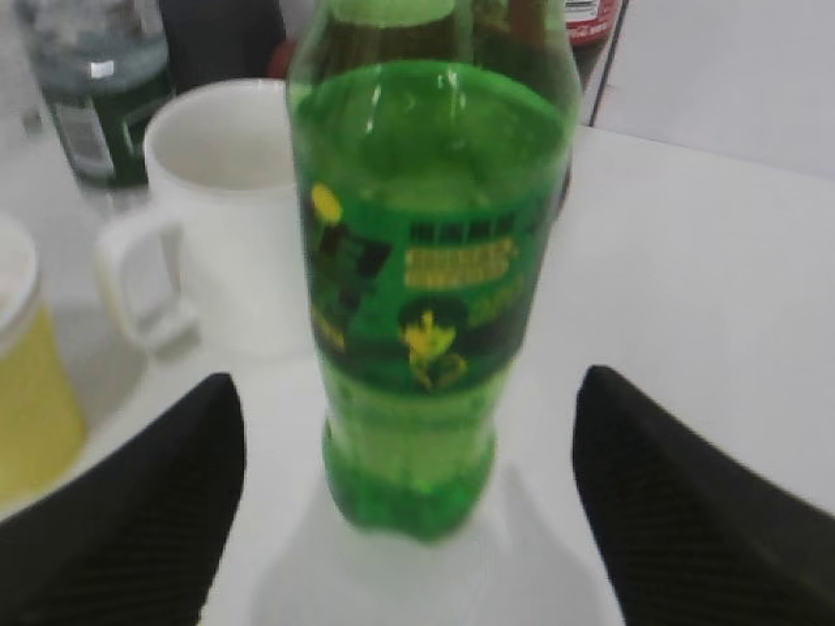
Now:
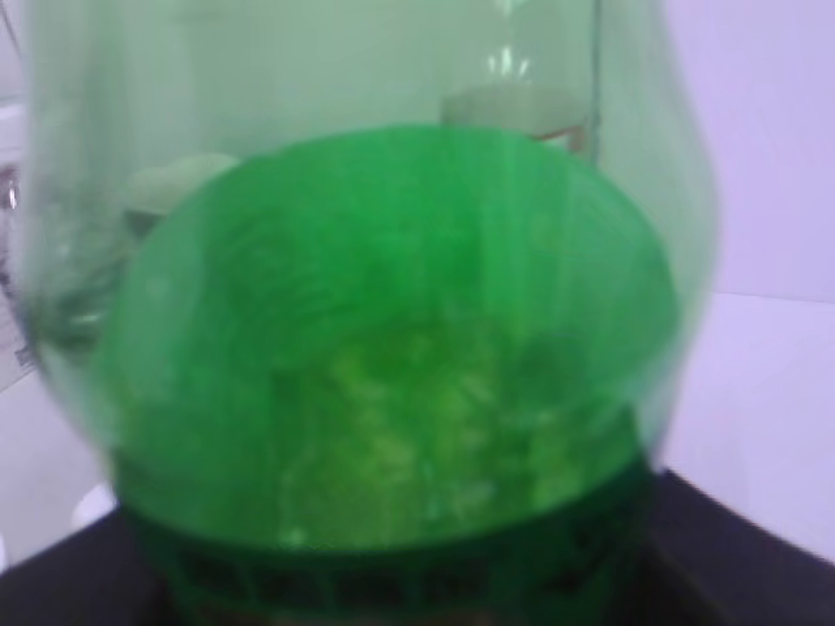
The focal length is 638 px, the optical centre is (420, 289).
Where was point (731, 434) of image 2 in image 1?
[705, 286]
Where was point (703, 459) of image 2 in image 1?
[676, 301]
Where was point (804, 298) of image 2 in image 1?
[796, 189]
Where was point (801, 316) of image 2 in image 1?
[790, 203]
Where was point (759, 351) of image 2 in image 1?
[745, 226]
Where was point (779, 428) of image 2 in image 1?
[750, 286]
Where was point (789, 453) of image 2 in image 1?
[756, 306]
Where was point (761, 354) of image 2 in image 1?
[746, 228]
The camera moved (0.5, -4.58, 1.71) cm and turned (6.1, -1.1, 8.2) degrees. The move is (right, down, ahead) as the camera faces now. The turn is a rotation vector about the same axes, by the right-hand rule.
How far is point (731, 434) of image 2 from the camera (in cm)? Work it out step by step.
In image 1: (705, 286)
Lens distortion: small
Corrected for the turn = (705, 286) rotated by (-6.1, 1.1, -8.2) degrees = (722, 312)
Parallax in y = 312 - 434 = -122 px
Pixels from centre = 312 - 289 = 23 px
Depth = (focal length * move down - pixels from centre * move ahead) / parallax = (638 * (-4.58) - 23 * 1.71) / (-122) = (-2922.04 - 39.33) / (-122) = -2961.37 / (-122) = 24.3 cm
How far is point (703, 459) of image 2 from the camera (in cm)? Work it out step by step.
In image 1: (676, 301)
Lens distortion: small
Corrected for the turn = (676, 301) rotated by (-6.1, 1.1, -8.2) degrees = (695, 331)
Parallax in y = 331 - 459 = -128 px
Pixels from centre = 331 - 289 = 42 px
Depth = (focal length * move down - pixels from centre * move ahead) / parallax = (638 * (-4.58) - 42 * 1.71) / (-128) = (-2922.04 - 71.82) / (-128) = -2993.86 / (-128) = 23.4 cm
